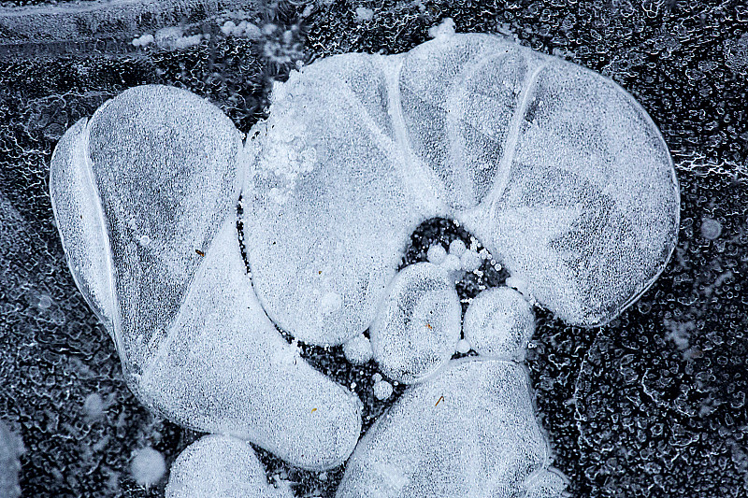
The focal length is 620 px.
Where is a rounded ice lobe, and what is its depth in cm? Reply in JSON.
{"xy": [454, 165], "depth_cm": 36.2}
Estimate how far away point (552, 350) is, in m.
0.364
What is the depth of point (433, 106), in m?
0.361
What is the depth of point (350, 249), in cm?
36.0
